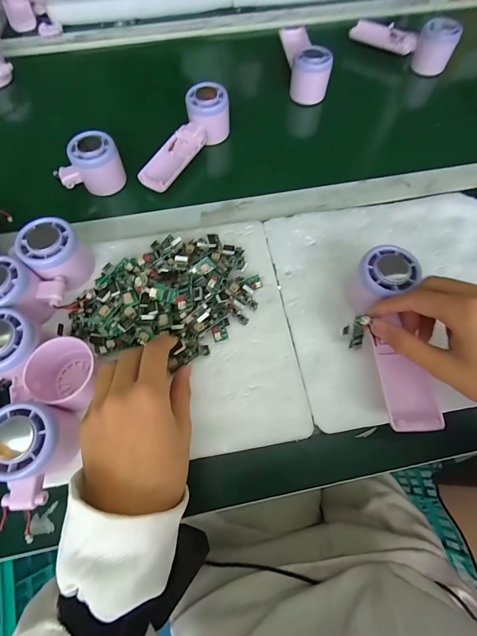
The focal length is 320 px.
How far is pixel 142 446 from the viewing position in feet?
0.705

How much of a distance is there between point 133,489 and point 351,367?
21.6 centimetres

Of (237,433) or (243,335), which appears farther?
(243,335)

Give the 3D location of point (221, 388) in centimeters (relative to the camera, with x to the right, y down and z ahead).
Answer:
(-1.7, 6.8, 31.0)

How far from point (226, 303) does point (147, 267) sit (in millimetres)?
90

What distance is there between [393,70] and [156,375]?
0.646m

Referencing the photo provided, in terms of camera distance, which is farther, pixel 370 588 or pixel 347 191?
pixel 347 191

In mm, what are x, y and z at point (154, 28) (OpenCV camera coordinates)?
(-151, -523, 583)

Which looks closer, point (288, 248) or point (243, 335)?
point (243, 335)

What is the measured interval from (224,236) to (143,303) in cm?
13.1

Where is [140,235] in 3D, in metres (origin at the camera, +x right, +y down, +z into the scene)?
(-0.118, -0.099, 0.388)

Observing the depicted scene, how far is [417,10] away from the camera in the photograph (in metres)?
0.604

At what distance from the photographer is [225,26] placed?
566 mm

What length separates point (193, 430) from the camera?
290mm

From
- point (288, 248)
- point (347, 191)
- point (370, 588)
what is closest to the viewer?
point (370, 588)

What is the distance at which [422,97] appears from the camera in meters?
0.563

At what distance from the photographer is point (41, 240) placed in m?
0.312

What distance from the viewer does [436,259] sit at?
0.377 m

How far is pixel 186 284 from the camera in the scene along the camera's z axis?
319mm

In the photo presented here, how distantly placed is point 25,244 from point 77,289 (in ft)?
0.207

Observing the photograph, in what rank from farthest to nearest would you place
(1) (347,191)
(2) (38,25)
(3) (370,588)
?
(2) (38,25) → (1) (347,191) → (3) (370,588)

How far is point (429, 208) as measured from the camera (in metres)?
0.393

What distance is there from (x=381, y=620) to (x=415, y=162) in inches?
42.75
